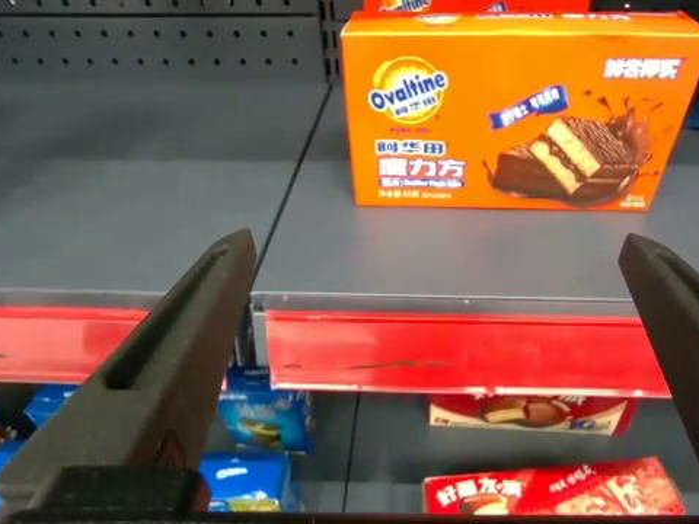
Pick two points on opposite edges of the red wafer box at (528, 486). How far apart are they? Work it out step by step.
Real span ≈ 25.0 cm
Edges: (424, 486), (673, 486)
Apparent span = 673 − 424 = 249 px
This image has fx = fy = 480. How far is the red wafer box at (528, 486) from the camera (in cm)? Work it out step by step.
Depth = focal length × real span / apparent span = 480 × 25.0 / 249 = 48.2 cm
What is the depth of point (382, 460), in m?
0.618
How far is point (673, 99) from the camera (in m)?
0.242
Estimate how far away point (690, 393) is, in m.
0.093
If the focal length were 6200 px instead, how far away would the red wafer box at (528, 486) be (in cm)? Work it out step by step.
Depth = focal length × real span / apparent span = 6200 × 25.0 / 249 = 622.5 cm
